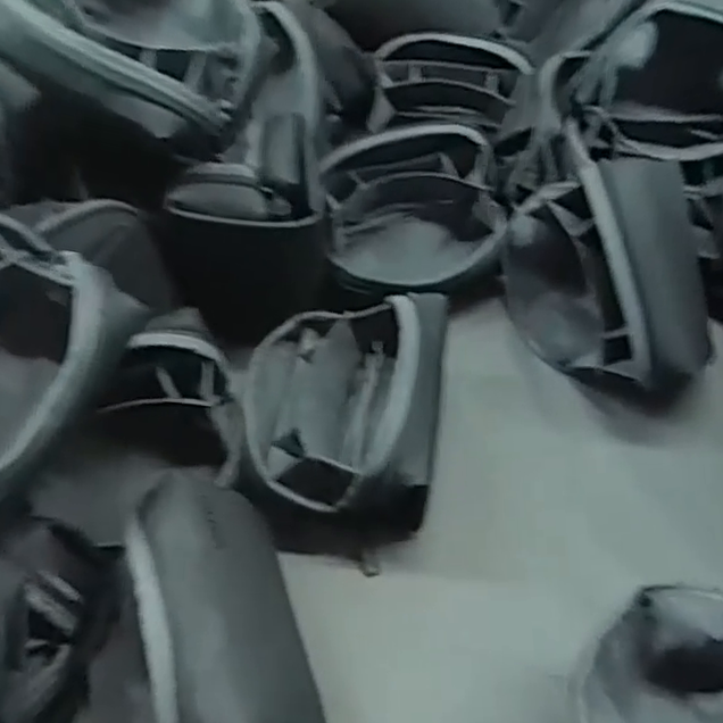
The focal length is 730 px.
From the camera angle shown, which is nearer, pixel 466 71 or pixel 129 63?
pixel 129 63

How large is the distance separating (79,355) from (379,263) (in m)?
0.341

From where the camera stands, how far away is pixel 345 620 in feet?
1.666

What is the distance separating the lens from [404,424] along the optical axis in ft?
1.543

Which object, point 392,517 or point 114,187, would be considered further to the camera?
point 114,187

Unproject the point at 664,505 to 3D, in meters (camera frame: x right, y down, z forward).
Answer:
(0.230, 0.109, 0.555)

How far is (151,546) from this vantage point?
0.395 meters

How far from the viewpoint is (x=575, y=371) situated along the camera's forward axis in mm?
603

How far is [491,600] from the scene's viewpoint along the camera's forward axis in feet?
1.676

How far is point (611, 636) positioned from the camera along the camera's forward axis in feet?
1.330

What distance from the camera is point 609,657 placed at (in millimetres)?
403

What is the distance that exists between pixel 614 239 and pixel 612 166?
0.054 m

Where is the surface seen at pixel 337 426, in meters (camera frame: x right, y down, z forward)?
(-0.019, 0.051, 0.566)

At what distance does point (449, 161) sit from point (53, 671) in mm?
500

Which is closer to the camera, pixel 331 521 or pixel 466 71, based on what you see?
pixel 331 521

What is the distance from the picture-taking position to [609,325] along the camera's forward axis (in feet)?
1.794

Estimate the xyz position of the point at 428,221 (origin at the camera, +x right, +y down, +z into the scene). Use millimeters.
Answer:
(64, -135, 704)

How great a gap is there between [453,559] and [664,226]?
288 millimetres

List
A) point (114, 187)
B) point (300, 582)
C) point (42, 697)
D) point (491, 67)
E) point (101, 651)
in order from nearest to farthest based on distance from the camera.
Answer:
point (42, 697), point (101, 651), point (300, 582), point (114, 187), point (491, 67)

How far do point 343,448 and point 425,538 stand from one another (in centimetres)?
8.7

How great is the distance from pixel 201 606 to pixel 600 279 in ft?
1.168

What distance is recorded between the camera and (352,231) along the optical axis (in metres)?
0.695

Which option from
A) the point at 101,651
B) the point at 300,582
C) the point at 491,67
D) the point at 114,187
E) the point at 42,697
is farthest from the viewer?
the point at 491,67
